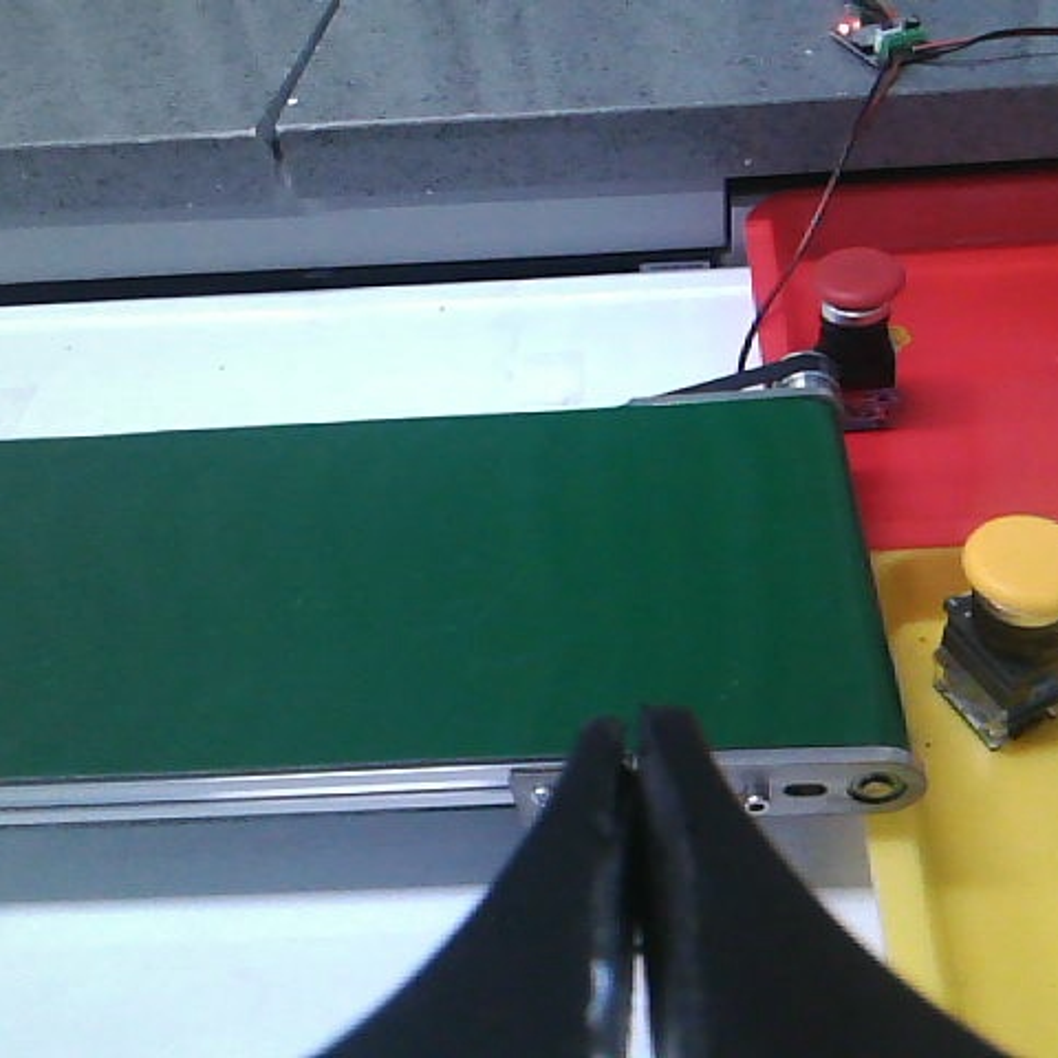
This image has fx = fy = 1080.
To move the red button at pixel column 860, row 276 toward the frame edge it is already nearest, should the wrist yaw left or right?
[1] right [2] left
2

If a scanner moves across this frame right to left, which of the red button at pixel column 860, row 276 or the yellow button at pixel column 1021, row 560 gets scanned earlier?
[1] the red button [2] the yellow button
2

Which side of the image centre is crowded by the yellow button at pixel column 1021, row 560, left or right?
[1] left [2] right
2

